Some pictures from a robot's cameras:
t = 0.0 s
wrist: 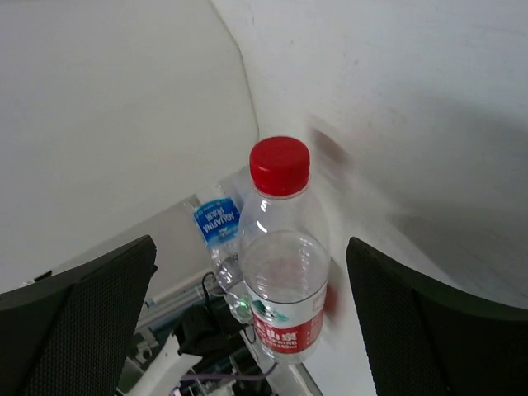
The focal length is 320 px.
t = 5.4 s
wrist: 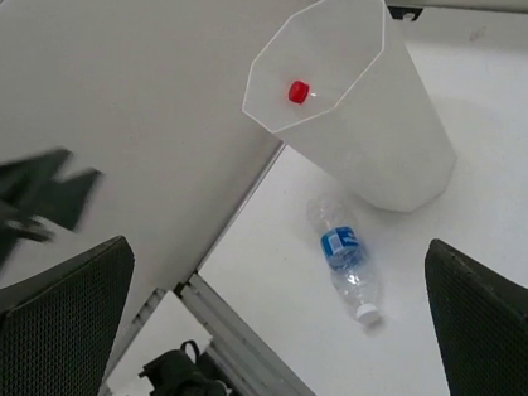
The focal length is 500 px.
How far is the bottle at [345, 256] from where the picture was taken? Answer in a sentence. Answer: In this image, the depth of the bottle at [345, 256] is roughly 75.4 centimetres.
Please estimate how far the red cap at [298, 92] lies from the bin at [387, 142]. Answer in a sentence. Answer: A straight line from the red cap at [298, 92] to the bin at [387, 142] would be 17.3 centimetres long.
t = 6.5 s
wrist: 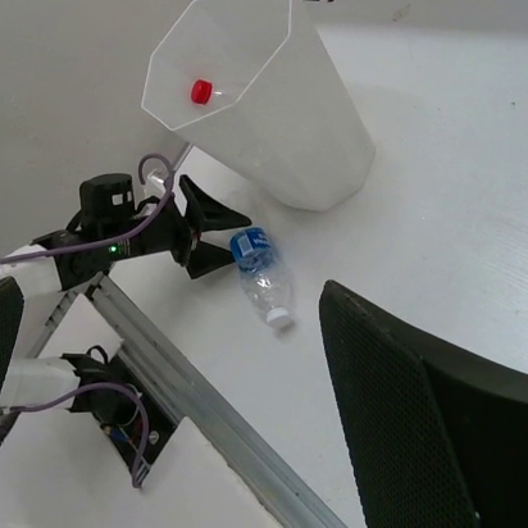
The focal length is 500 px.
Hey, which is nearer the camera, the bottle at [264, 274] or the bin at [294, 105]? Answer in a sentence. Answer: Out of the bottle at [264, 274] and the bin at [294, 105], closest to the camera is the bin.
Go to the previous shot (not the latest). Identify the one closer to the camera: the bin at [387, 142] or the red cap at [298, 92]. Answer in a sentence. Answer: Between the bin at [387, 142] and the red cap at [298, 92], the one more in the foreground is the bin.
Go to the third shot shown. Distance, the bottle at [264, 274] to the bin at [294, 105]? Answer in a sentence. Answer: The distance of the bottle at [264, 274] from the bin at [294, 105] is about 26.9 centimetres.
